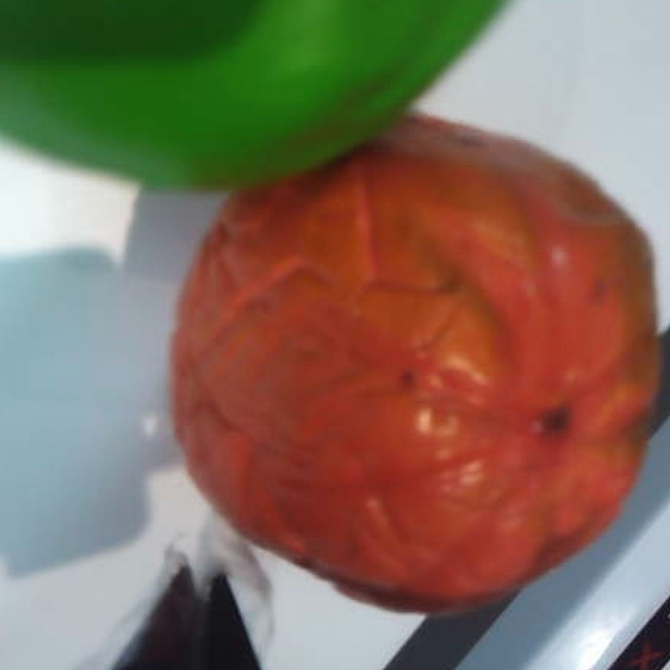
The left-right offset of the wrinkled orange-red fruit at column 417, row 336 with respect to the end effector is 0.03 m right.
